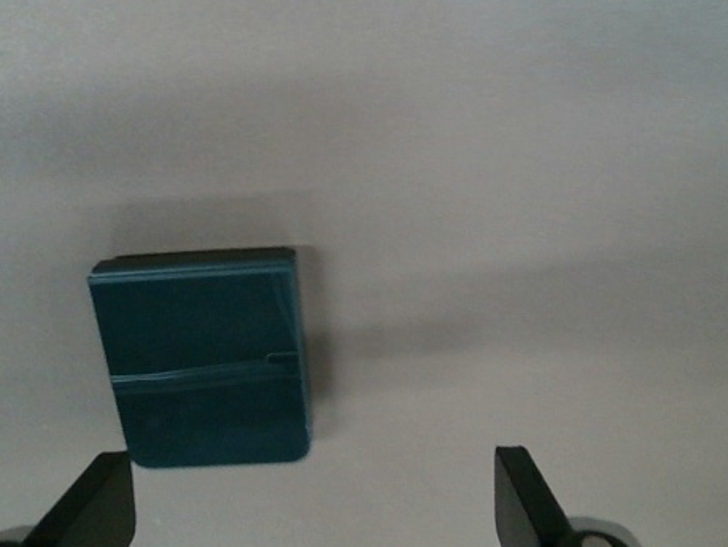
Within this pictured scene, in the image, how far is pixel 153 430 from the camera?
230 mm

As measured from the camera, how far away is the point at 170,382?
0.22 meters

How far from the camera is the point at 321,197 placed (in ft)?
0.70

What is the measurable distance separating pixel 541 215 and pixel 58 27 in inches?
6.77

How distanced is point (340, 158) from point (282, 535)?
0.545ft

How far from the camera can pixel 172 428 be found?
0.23 m

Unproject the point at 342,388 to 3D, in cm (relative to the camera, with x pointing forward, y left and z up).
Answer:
(24.2, 0.8, -4.4)

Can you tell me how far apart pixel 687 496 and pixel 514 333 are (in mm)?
110

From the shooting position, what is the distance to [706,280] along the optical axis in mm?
225

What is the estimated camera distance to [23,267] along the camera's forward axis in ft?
0.73

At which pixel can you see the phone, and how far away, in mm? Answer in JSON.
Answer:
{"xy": [201, 356], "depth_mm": 218}

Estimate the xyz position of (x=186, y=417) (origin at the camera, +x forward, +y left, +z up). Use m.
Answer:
(0.228, 0.065, -0.053)

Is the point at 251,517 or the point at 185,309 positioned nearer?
the point at 185,309

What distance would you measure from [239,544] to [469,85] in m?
0.21

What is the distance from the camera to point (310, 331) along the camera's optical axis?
233 mm

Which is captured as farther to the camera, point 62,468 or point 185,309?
point 62,468

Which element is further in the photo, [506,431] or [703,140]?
[506,431]

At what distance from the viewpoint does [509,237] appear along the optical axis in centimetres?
21.8
